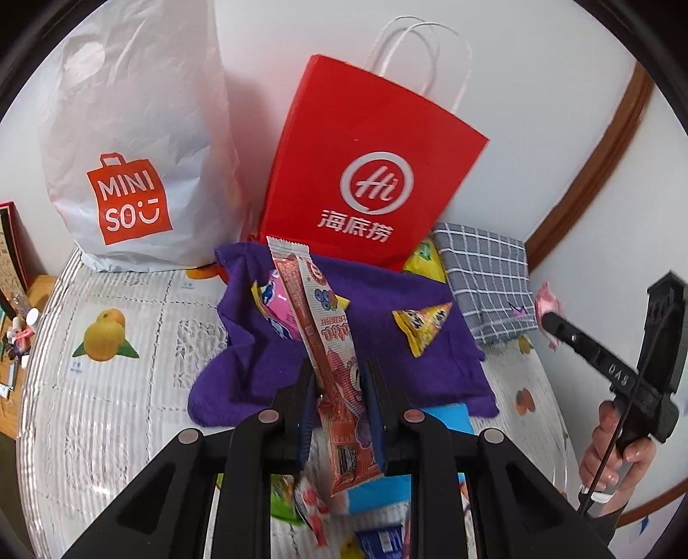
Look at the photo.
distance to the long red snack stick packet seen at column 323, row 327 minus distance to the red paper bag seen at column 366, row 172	-15.2 cm
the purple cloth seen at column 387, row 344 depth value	33.5 cm
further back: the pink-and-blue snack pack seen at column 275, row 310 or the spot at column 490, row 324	the spot at column 490, row 324
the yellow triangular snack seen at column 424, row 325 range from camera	34.0 cm
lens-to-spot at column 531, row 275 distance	62.1 cm
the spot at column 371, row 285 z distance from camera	38.1 cm
